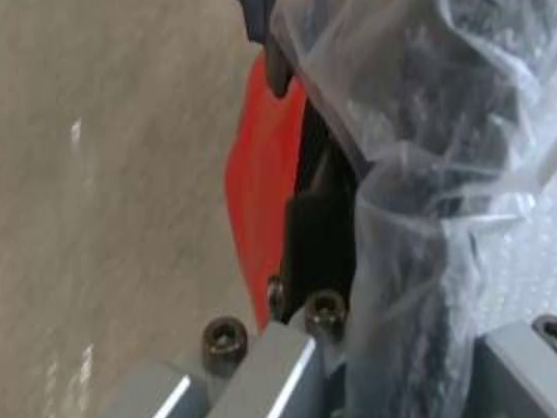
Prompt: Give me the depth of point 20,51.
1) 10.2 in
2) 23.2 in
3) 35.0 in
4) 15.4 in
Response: 4)

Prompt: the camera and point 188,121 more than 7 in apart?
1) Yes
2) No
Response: 1)

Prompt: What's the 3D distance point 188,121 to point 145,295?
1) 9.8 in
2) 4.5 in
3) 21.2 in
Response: 2)

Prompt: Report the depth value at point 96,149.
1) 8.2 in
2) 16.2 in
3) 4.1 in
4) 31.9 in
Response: 2)

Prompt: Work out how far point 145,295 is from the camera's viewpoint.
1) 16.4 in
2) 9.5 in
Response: 1)

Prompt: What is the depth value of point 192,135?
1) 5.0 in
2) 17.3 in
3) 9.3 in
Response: 2)

